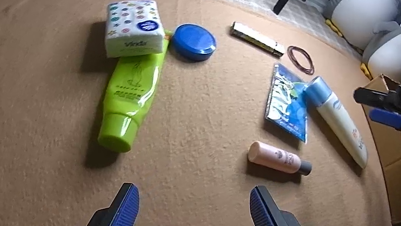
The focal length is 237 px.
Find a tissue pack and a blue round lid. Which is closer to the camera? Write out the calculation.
Tissue pack: pixel (134, 29), depth ~ 19.7 cm
Blue round lid: pixel (193, 42), depth ~ 25.3 cm
Comparison: 19.7 < 25.3
Closer: tissue pack
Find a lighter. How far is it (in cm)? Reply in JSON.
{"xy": [257, 38], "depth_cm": 30.5}
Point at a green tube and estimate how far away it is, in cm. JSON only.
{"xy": [132, 98], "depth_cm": 18.9}
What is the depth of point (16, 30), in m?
0.196
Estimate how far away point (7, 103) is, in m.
0.165
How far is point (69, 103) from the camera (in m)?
0.188
